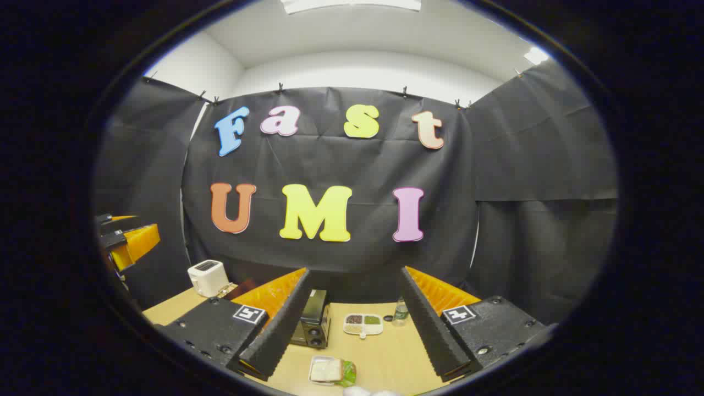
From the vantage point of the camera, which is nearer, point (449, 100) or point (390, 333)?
point (390, 333)

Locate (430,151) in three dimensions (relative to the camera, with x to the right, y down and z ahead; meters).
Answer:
(0.409, -0.303, 0.840)

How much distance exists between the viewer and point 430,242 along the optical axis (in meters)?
0.79

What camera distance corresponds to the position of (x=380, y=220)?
2.622 feet

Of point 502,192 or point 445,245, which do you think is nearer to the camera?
point 502,192

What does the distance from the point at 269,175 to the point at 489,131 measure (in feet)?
4.00

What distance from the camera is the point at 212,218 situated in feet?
2.41

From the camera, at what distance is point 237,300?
0.247 ft

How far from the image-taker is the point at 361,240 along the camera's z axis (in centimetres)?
79.1

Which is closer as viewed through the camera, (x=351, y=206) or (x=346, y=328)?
(x=346, y=328)

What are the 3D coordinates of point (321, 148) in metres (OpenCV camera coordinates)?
(-0.158, -0.296, 0.826)

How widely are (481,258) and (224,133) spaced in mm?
1610

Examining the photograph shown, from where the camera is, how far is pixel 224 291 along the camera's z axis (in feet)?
1.89

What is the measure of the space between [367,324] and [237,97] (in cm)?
159.8

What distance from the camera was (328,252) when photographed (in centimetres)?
78.5

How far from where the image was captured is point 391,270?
2.563 ft

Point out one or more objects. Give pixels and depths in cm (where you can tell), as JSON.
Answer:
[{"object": "wooden table", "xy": [385, 357]}, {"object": "small white divided dish", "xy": [363, 324], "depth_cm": 51.8}, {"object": "black electric oven", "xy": [313, 325], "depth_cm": 34.9}, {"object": "white toaster", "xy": [208, 278]}]

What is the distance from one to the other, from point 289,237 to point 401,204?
1.815 ft
